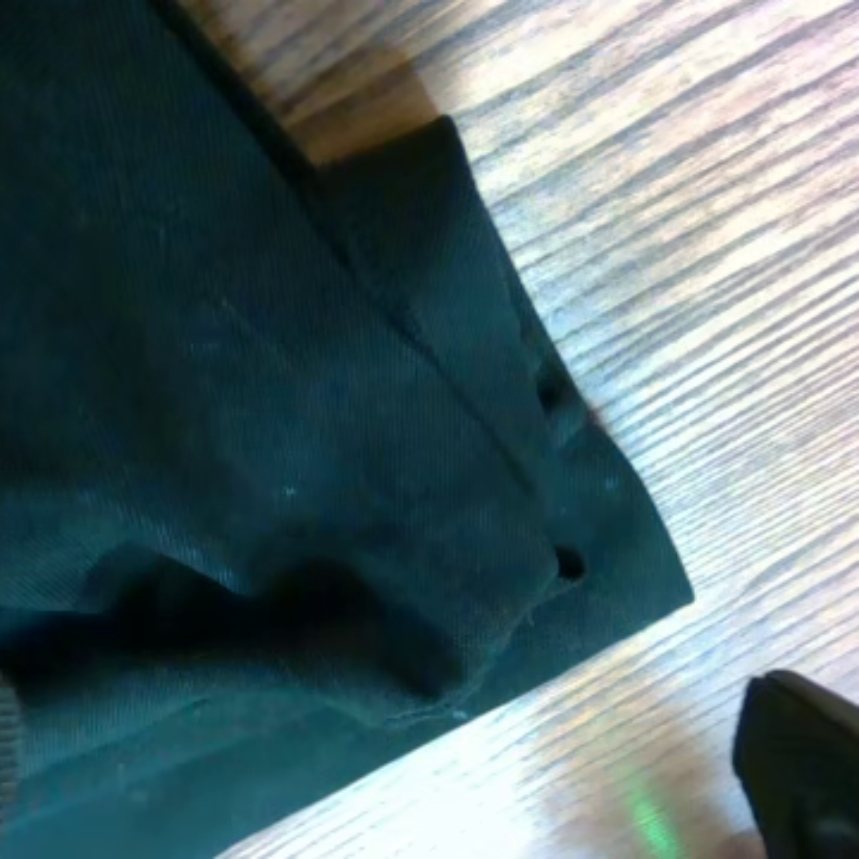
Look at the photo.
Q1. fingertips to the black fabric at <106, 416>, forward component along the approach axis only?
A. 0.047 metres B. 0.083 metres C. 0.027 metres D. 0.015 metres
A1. A

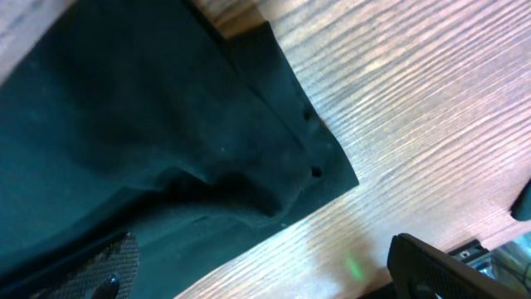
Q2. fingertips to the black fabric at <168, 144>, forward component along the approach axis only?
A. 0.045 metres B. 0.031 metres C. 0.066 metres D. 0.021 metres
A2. C

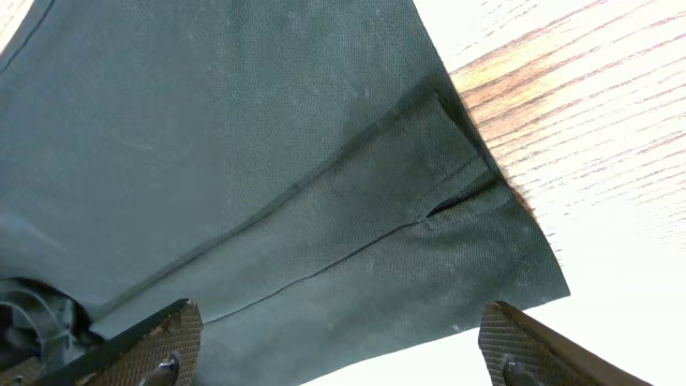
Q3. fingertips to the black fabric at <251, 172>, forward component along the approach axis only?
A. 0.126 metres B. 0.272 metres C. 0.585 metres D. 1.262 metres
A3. A

